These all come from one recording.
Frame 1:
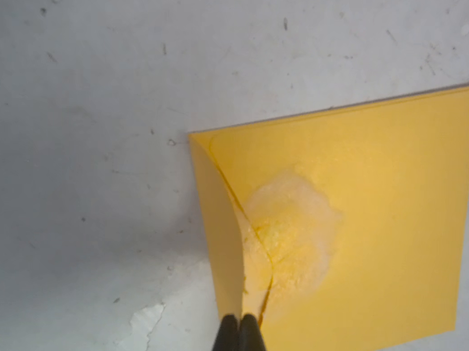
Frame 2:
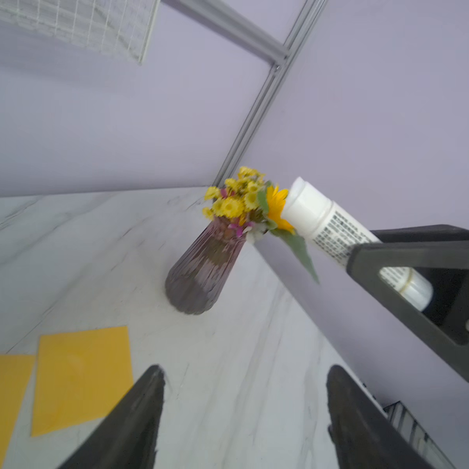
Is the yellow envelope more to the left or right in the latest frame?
Left.

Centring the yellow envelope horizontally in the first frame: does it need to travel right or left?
Left.

